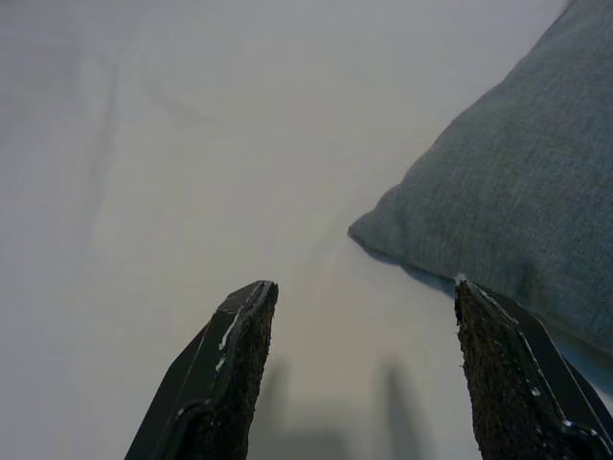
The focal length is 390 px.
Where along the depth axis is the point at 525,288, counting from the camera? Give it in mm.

173

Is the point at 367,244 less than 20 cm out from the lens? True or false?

False.

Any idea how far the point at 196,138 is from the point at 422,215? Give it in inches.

8.1

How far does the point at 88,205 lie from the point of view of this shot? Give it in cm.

28.3

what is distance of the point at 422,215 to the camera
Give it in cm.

20.5

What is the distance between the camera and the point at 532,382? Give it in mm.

69

